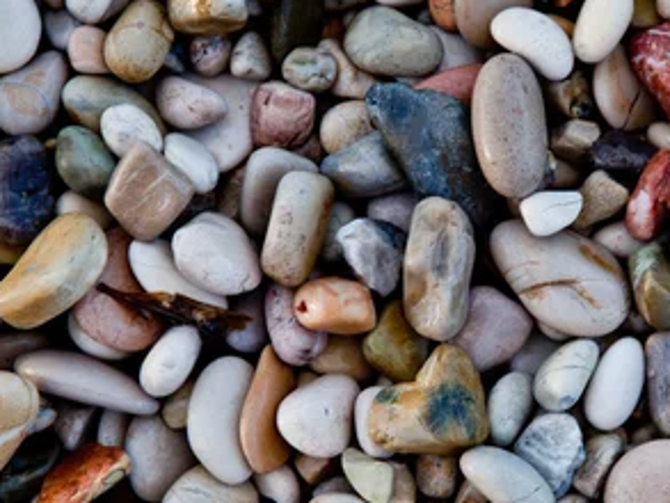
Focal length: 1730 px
Query: Estimate the distance from the camera to the small dark stone located at <433, 145>. Tell me briefly.
Result: About 37.5cm.
Query: How far is the small dark stone located at <433, 145> located from the spot at pixel <435, 35>? Tell me briefly.
Result: Looks like 3.2cm.
Query: What's the distance between the spot at pixel <394, 72> and the spot at pixel <158, 318>? Tell me briefly.
Result: Around 7.6cm.
Query: Estimate depth: the spot at pixel <158, 318>. Tell me briefly.
Result: 37.6cm, roughly.
Query: What distance is the spot at pixel <435, 35> from the camera at? Tell me briefly.
Result: Depth: 39.3cm.
Query: Depth estimate for the spot at pixel <46, 46>, please. Tell me briefly.
Result: 38.8cm or so.
Query: How far is the spot at pixel <394, 72> from me, looking through this camera? Tell me briefly.
Result: About 39.0cm.
